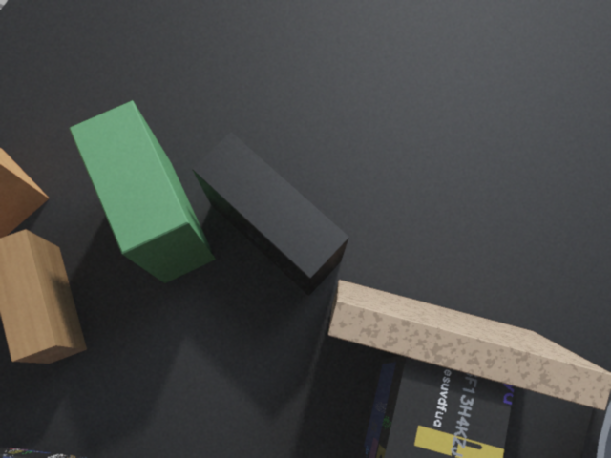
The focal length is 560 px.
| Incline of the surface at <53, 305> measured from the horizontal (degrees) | 90 |
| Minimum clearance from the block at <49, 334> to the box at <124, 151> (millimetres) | 55 |
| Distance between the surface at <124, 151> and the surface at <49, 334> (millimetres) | 116 |
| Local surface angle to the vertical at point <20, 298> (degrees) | 90 |
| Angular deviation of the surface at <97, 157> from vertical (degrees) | 90 |
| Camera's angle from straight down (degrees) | 15 |
